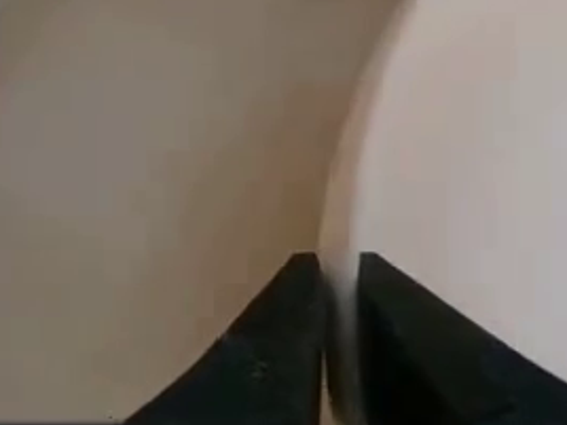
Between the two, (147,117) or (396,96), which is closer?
(396,96)

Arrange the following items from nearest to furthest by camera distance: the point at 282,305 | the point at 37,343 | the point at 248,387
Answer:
the point at 248,387 → the point at 282,305 → the point at 37,343

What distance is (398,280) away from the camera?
0.095 meters

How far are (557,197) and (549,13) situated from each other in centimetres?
4.0

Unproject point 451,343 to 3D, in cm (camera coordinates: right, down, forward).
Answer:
(1.8, 1.4, 7.6)

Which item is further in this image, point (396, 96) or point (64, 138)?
point (64, 138)

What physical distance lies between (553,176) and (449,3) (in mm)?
46

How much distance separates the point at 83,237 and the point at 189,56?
55mm

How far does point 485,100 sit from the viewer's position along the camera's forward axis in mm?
137

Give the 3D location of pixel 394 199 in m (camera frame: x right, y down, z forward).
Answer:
(0.020, -0.003, 0.125)

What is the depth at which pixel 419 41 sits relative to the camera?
126mm

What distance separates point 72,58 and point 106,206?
38 mm

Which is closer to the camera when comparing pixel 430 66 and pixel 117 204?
pixel 430 66

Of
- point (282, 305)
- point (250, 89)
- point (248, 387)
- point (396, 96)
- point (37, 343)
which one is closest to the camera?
point (248, 387)

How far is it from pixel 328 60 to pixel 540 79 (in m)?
0.066

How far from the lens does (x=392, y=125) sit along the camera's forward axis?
124 mm

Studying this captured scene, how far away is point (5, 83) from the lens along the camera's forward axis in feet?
0.535

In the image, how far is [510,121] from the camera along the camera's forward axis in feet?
0.464

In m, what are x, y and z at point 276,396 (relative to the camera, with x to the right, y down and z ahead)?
(-0.001, 0.017, 0.064)

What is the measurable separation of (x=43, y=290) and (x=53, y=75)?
0.053 m

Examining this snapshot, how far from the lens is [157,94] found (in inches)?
6.94

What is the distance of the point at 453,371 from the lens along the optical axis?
0.069 metres

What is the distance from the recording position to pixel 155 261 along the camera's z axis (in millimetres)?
174
